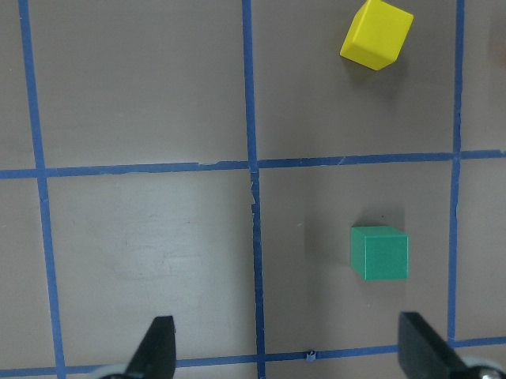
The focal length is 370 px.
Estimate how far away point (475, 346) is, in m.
0.46
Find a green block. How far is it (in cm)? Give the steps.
Position in the image: (380, 248)
Edge pixels: (351, 253), (408, 253)
Size in pixels = 408 − 351 = 57 px
Actual size ≈ 6.2 cm
Distance from the camera = focal length × actual size ÷ size in pixels = 370 × 6.2 ÷ 57 = 40.2 cm
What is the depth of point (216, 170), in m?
0.42
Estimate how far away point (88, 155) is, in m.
0.41
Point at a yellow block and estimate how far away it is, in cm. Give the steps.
Position in the image: (373, 43)
Edge pixels: (352, 24), (401, 45)
Size in pixels = √((401 − 352)² + (45 − 24)²) = 53 px
Actual size ≈ 5.5 cm
Distance from the camera = focal length × actual size ÷ size in pixels = 370 × 5.5 ÷ 53 = 38.4 cm
